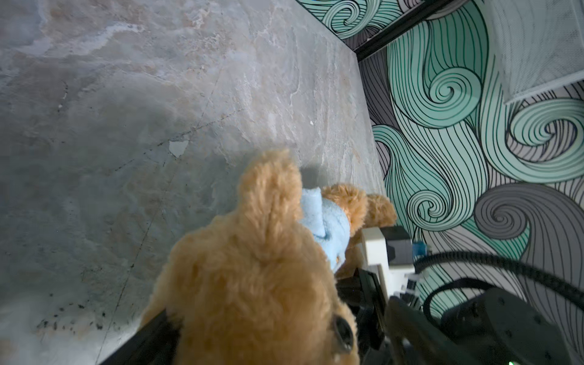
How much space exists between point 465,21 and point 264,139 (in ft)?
2.11

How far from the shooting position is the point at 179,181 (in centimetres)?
19.6

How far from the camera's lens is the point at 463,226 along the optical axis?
0.56 m

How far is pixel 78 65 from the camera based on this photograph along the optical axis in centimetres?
15.8

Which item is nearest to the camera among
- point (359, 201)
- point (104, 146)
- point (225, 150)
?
point (104, 146)

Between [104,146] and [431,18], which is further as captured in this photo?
[431,18]

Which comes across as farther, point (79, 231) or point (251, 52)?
point (251, 52)

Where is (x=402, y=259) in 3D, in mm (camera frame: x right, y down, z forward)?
(119, 69, 212)

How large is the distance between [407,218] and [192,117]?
0.67 meters

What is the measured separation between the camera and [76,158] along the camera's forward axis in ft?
0.49

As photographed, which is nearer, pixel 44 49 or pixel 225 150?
pixel 44 49

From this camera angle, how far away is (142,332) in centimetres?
6.8

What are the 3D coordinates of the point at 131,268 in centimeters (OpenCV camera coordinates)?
(-12.2, 5.8, 15.9)

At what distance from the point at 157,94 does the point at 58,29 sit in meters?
0.07

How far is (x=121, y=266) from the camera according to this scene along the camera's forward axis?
155mm

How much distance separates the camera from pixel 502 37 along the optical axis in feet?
1.42

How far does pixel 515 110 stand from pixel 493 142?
0.07 metres

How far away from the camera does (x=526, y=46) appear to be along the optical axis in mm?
419

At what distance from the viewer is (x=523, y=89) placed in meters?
0.42

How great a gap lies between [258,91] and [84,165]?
0.21m

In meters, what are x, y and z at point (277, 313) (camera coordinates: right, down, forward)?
(-0.003, 0.041, 0.071)

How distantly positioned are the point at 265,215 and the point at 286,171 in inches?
0.89

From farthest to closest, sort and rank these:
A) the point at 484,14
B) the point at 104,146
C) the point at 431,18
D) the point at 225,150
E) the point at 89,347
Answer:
1. the point at 431,18
2. the point at 484,14
3. the point at 225,150
4. the point at 104,146
5. the point at 89,347
